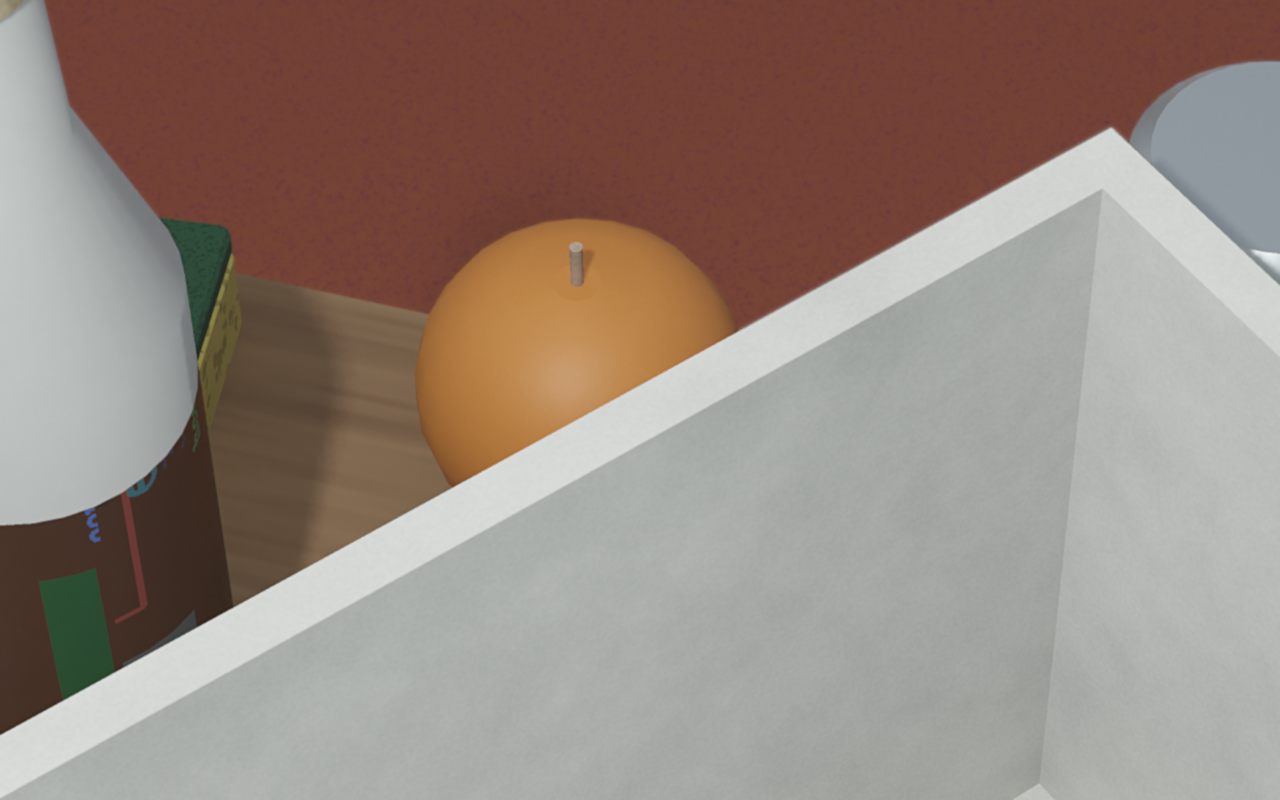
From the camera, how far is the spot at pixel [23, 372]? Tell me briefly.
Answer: Estimated at 67.6 centimeters.
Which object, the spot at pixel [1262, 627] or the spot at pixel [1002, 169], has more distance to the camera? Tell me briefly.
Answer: The spot at pixel [1002, 169], by depth.
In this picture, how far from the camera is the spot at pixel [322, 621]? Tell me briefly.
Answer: 61.8 centimeters, roughly.
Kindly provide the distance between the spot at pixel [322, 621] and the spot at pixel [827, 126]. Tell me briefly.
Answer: 129.5 centimeters
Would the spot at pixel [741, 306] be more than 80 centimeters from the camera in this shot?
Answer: yes
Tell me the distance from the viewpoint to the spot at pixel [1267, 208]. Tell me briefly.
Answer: I'd say 71.5 centimeters.
